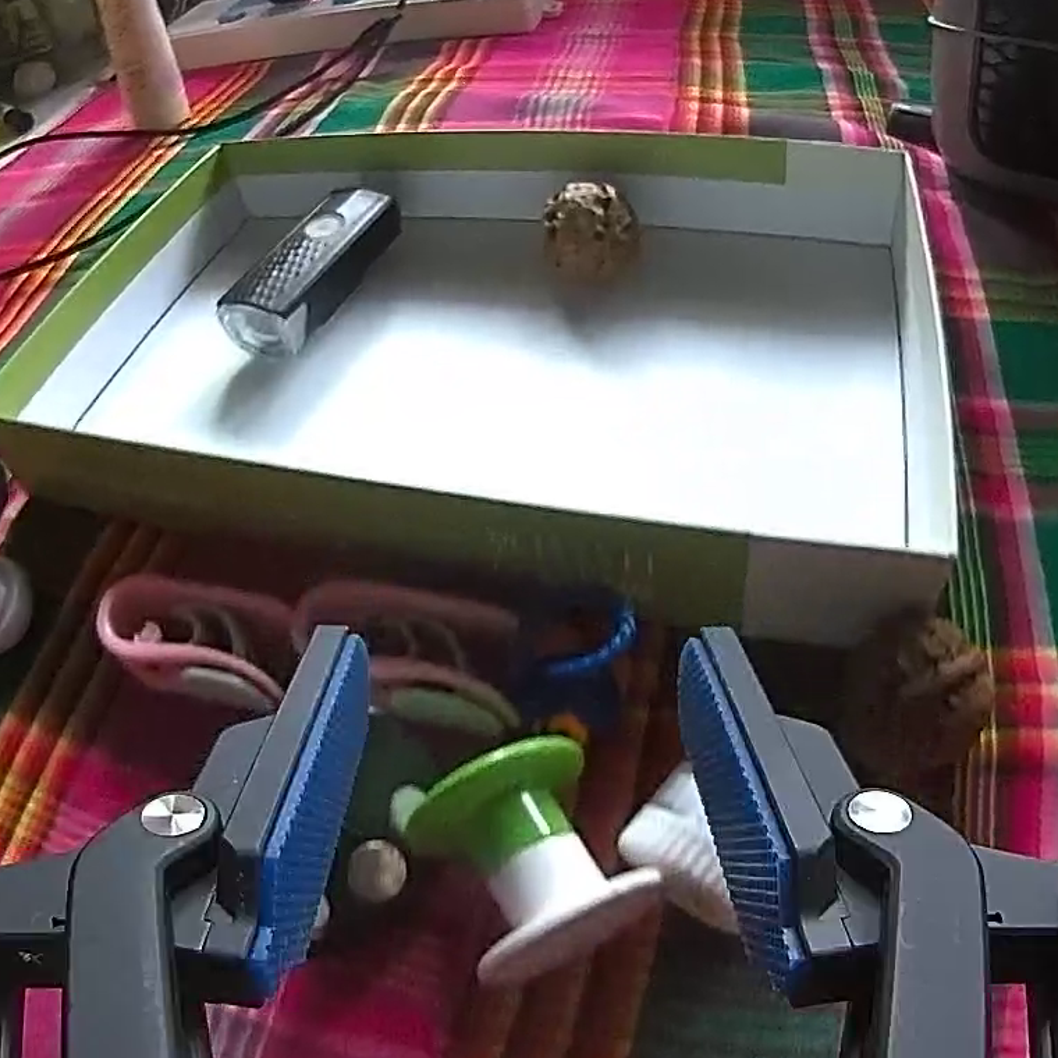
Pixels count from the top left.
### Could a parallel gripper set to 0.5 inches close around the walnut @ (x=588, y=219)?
no

